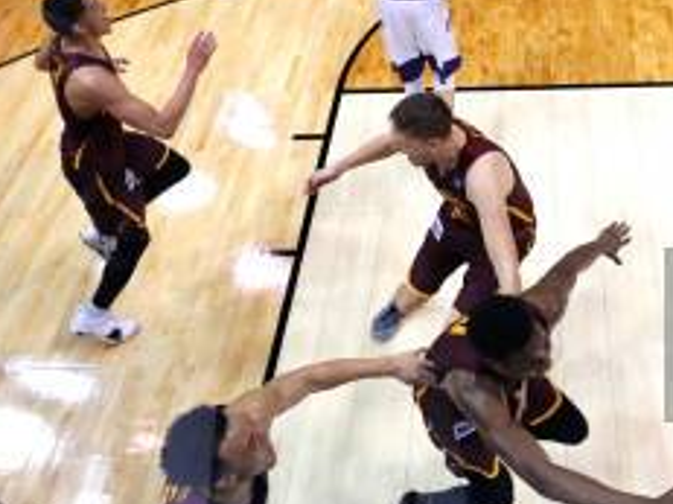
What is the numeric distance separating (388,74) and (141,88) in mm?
1507

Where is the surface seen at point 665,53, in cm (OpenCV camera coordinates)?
(204, -122, 583)

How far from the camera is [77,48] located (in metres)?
4.16

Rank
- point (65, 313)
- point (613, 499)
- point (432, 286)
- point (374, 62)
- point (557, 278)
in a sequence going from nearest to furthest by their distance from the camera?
point (613, 499) < point (557, 278) < point (432, 286) < point (65, 313) < point (374, 62)

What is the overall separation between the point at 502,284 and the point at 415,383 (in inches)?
19.6

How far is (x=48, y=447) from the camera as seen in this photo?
4547mm

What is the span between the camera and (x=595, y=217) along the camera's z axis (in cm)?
490

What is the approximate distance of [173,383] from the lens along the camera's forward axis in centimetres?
465

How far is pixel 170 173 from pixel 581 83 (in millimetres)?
2534

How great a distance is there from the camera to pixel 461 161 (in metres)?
3.58

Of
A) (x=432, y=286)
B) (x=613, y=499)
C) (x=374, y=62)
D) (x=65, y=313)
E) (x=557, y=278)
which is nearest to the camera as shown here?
(x=613, y=499)

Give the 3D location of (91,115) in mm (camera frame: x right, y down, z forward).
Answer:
(-991, -578, 4277)

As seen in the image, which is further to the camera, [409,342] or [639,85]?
[639,85]

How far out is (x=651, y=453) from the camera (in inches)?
156

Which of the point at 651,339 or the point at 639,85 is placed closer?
the point at 651,339

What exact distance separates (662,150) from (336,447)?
7.86 feet

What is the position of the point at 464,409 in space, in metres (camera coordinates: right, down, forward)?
(0.39, 0.46, 2.99)

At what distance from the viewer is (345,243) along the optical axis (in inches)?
200

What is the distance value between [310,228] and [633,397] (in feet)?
6.18

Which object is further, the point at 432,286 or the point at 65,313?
the point at 65,313

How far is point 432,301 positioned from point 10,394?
1906mm

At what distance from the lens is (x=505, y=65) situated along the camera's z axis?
5.94 metres

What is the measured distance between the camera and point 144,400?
15.2ft
